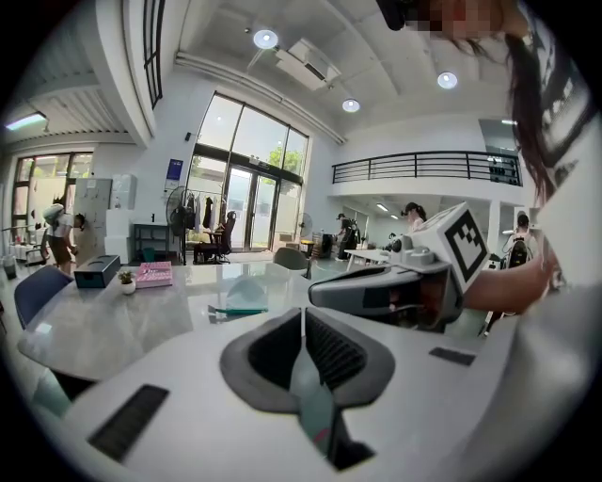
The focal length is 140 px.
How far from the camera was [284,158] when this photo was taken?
4.242 meters

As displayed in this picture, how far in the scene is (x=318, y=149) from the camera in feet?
15.234

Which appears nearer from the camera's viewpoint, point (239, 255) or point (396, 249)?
point (396, 249)

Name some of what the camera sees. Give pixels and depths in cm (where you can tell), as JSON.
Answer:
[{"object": "book", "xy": [153, 273]}, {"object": "pouch", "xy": [246, 293], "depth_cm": 48.9}]

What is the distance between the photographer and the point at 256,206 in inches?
155.71

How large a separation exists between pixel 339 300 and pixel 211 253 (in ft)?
9.276

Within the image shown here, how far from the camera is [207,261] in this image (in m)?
2.600

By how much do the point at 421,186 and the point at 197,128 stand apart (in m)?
5.768

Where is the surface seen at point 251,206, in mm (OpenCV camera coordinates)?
(-1427, -919, 3855)

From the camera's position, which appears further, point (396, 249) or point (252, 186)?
point (252, 186)

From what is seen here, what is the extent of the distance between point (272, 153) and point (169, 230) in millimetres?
3469

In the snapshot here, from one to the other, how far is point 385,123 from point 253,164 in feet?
14.823

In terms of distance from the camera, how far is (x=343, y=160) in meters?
4.880

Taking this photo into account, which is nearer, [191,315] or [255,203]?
[191,315]

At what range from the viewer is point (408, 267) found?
0.120m

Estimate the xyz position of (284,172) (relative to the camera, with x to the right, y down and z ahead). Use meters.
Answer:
(-0.550, -2.114, 4.266)

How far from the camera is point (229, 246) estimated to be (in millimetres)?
2467

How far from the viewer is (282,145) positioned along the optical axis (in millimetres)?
4124
